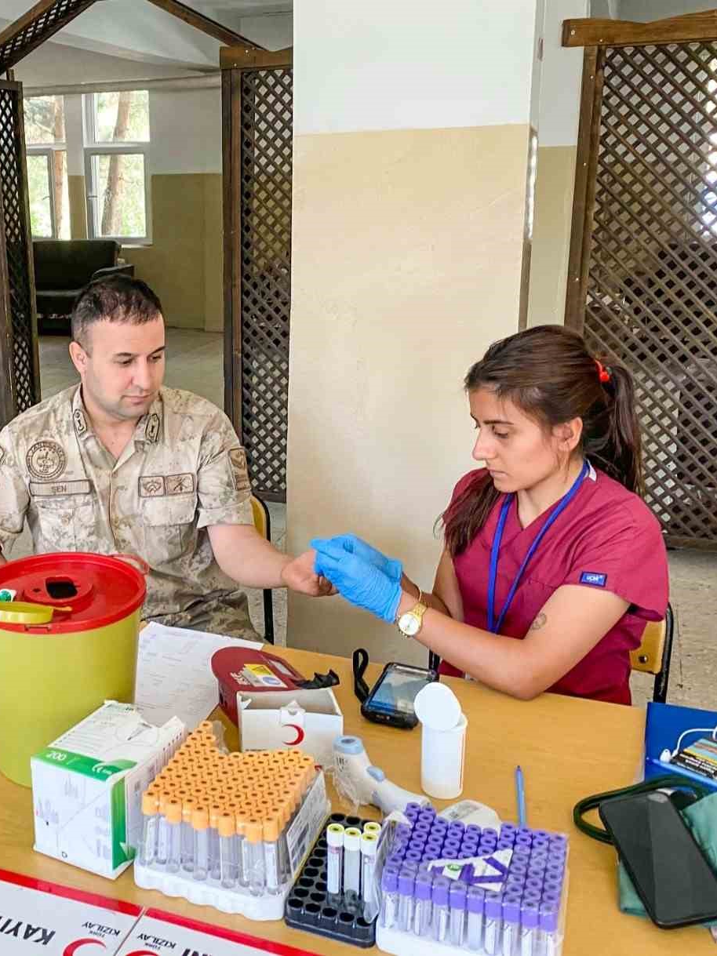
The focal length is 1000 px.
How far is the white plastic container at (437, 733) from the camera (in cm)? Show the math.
Endpoints: (438, 682), (448, 800)
Actual span ≈ 14.0 cm
Span in pixels = sqrt((448 - 438)^2 + (800 - 682)^2) = 118 px
Distance from the camera = focal length * actual span / span in pixels = 1000 * 14.0 / 118 = 118.6 cm
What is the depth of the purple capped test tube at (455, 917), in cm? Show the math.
Endpoints: (458, 881), (456, 945)
Actual span ≈ 5.7 cm
Span in pixels = sqrt((458 - 456)^2 + (945 - 881)^2) = 64 px
Distance from the camera = focal length * actual span / span in pixels = 1000 * 5.7 / 64 = 89.1 cm
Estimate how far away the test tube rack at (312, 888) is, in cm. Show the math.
Endpoints: (337, 813), (337, 941)
Actual span ≈ 12.4 cm
Span in pixels = 941 - 813 = 128 px
Distance from the camera = focal length * actual span / span in pixels = 1000 * 12.4 / 128 = 96.9 cm
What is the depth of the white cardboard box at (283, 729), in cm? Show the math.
Endpoints: (237, 725), (343, 725)
Actual span ≈ 13.1 cm
Span in pixels = 343 - 237 = 106 px
Distance from the camera = focal length * actual span / span in pixels = 1000 * 13.1 / 106 = 123.6 cm
